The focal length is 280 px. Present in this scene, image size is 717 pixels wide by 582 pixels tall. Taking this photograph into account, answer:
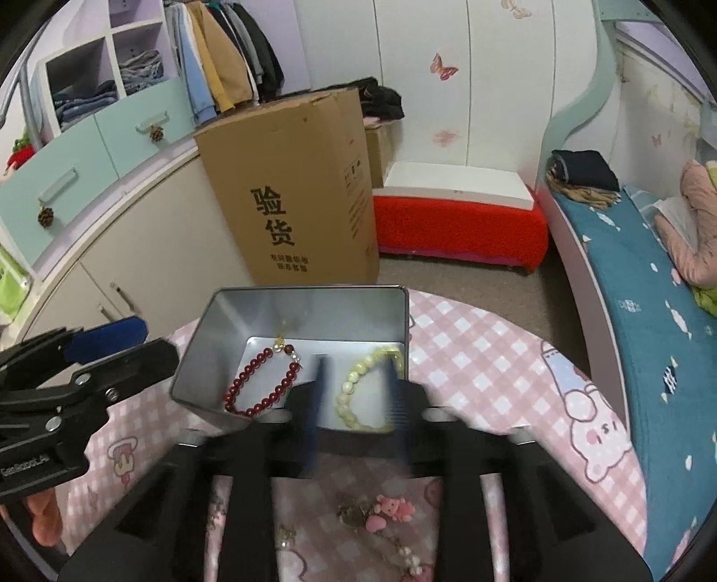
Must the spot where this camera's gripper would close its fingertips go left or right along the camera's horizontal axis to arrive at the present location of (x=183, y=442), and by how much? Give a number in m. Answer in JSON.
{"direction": "left", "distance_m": 0.052}

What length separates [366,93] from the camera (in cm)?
82.8

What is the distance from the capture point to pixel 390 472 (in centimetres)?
15.7

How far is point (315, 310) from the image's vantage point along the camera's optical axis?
0.662ft

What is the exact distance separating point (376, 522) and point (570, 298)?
1368 mm

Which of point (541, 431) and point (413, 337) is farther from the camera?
point (413, 337)

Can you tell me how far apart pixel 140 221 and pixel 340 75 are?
107.3 centimetres

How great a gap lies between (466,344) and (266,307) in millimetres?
163

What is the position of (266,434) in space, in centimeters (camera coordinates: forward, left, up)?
(7.0, 2.5, -3.9)

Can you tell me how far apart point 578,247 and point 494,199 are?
0.402m

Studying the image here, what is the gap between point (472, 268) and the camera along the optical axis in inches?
49.23

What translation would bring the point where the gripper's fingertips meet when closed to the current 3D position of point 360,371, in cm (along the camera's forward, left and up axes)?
(7.6, -0.4, -1.9)

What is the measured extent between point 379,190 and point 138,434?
3.729 feet

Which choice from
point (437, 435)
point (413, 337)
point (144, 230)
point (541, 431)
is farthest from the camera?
point (144, 230)

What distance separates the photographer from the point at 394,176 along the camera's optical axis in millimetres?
1159

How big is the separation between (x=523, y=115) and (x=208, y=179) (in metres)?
1.356

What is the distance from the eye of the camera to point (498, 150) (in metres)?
1.077

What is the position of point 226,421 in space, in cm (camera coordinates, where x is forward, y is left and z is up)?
(14.5, 7.8, -7.6)

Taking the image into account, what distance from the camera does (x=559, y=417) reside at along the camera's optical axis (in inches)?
6.02

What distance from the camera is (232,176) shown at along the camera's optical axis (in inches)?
29.05

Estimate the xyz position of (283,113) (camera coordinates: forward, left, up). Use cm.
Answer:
(54.5, 16.8, 44.6)

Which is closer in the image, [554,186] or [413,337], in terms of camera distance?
[413,337]

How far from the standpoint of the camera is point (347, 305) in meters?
0.193

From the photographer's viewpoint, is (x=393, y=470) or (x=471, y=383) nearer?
(x=393, y=470)

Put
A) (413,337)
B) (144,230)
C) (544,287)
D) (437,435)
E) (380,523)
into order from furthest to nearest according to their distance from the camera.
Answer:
(544,287), (144,230), (413,337), (380,523), (437,435)

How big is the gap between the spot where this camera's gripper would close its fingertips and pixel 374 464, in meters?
0.083

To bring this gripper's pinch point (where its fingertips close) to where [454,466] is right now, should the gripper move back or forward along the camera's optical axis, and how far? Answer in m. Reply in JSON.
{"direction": "back", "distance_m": 0.074}
